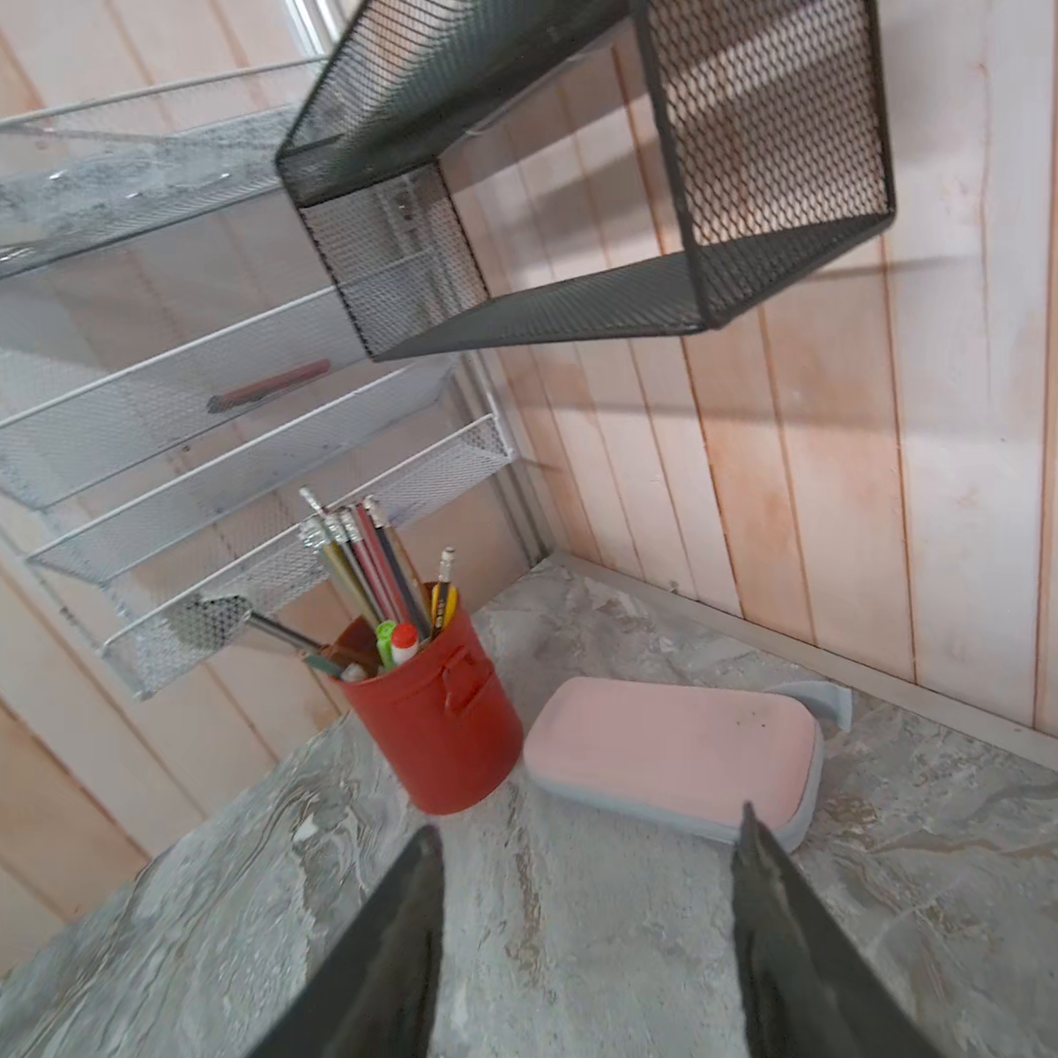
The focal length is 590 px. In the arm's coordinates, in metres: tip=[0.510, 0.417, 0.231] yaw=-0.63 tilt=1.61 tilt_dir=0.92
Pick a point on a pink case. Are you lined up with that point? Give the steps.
Pink case: pixel (675, 760)
Spot straight below the gripper: below the picture
Offset right in the picture ≈ -0.015 m
Offset up in the picture ≈ 0.181 m
Picture right, in the arm's axes = (cos(yaw), sin(yaw)) = (cos(-0.63), sin(-0.63)) = (0.808, -0.589)
Picture up, in the arm's axes = (-sin(yaw), cos(yaw)) = (0.589, 0.808)
Move = offset right × picture right + offset up × picture up = -0.015 × (0.808, -0.589) + 0.181 × (0.589, 0.808) = (0.094, 0.155) m
New position = tip + move = (0.510, 0.417) + (0.094, 0.155) = (0.604, 0.572) m
Length of the move = √(0.094² + 0.155²) = 0.181 m
Lined up (within 0.02 m)? 0.181 ≥ 0.02, so no
